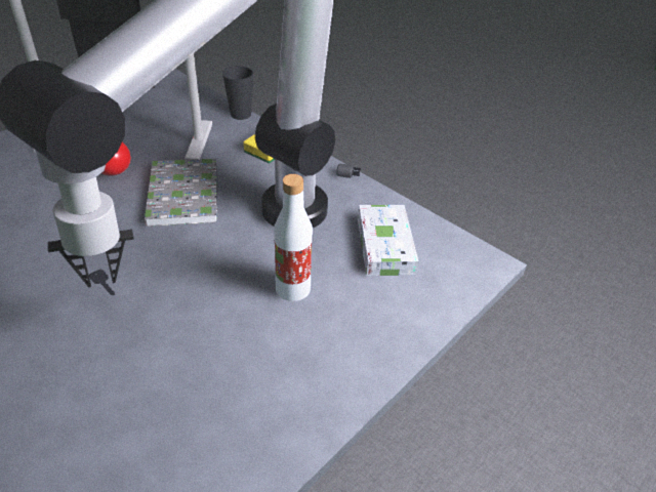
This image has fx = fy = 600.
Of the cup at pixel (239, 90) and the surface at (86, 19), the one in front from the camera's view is the surface at (86, 19).
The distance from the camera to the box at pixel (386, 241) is 108.9 centimeters.
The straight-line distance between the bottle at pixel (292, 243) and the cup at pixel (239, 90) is 60.2 centimeters.
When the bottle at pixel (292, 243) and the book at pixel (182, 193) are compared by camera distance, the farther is the book.
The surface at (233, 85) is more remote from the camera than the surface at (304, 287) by 37.4 centimeters.
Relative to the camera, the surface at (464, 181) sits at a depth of 238.0 centimeters.
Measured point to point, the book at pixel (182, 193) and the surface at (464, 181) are 145.5 centimeters apart.
